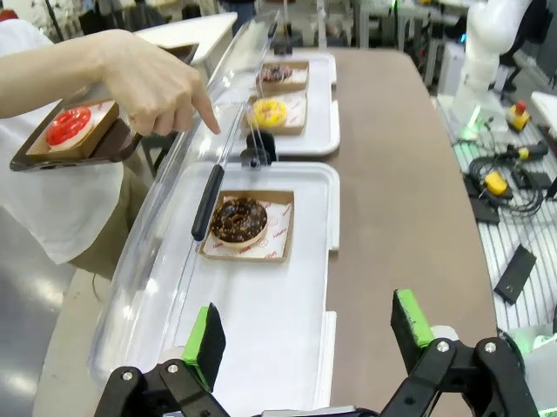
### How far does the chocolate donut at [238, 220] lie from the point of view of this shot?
It's 506 millimetres away.

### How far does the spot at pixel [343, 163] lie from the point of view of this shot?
It's 605 millimetres away.

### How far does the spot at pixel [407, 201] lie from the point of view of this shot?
It's 535 millimetres away.

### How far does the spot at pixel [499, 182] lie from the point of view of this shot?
It's 669 millimetres away.

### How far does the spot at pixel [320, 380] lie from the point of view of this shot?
It's 356 millimetres away.

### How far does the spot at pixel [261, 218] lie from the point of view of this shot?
It's 506 millimetres away.

